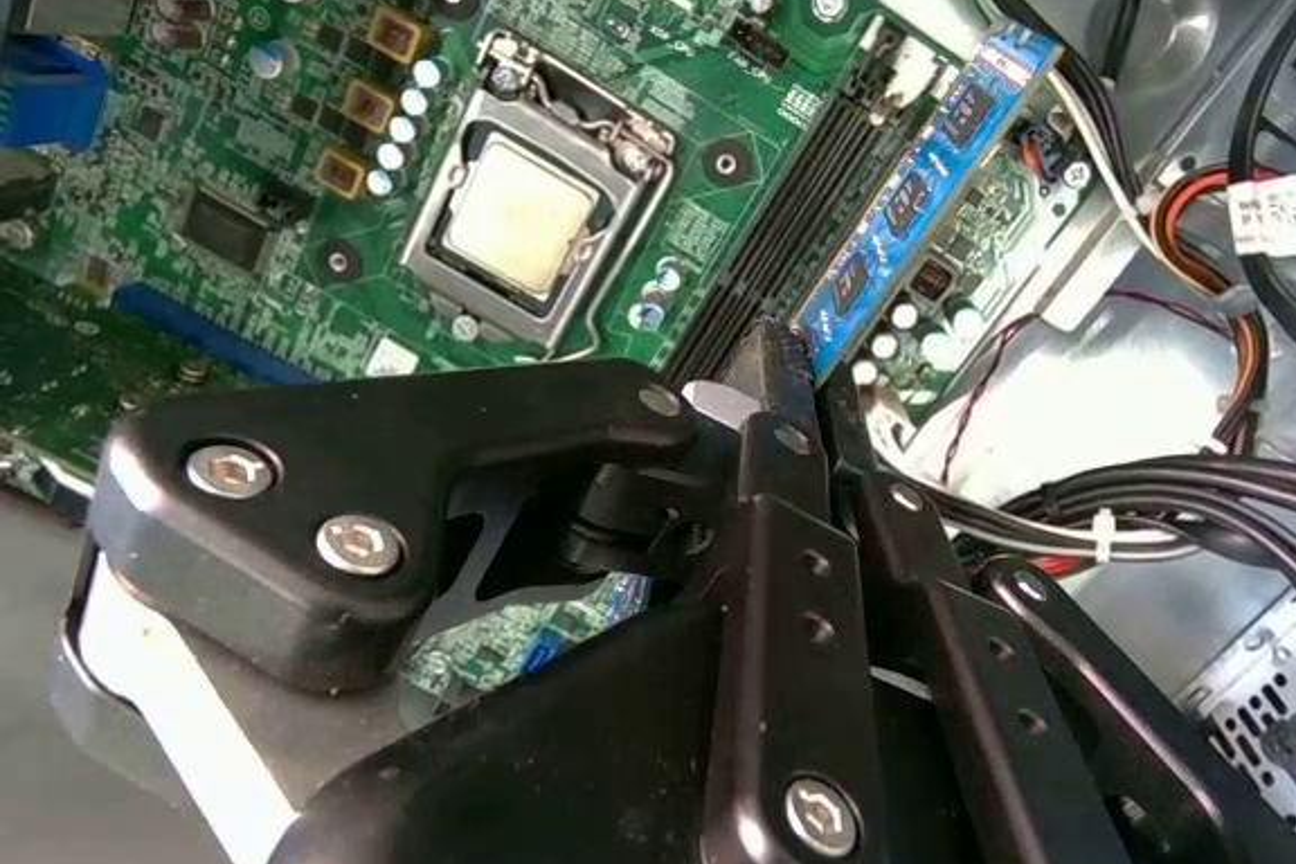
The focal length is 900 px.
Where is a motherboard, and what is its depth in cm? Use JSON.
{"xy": [311, 147], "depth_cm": 22.3}
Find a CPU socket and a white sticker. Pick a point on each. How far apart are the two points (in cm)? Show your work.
CPU socket: pixel (552, 181), depth ≈ 21.8 cm
White sticker: pixel (1272, 210), depth ≈ 14.9 cm
Gap in the image plane ≈ 13.6 cm
Depth gap = 21.8 − 14.9 = 6.9 cm
Straight-line distance = √(gap in the image plane² + depth gap²) = √(13.6² + 6.9²) = 15.3 cm
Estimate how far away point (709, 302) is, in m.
0.230
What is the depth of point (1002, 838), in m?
0.075
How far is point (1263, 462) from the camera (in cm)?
18.7
